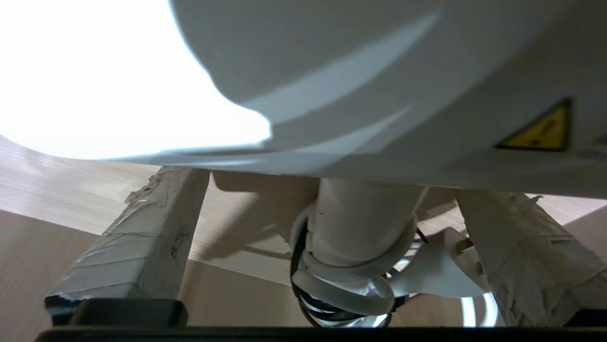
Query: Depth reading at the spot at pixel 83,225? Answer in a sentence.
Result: The camera is 0.189 m from the spot at pixel 83,225.
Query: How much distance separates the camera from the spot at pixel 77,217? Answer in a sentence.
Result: It's roughly 0.186 m from the lens.
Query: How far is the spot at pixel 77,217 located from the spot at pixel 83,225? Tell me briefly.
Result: Best guess: 0.006 m.
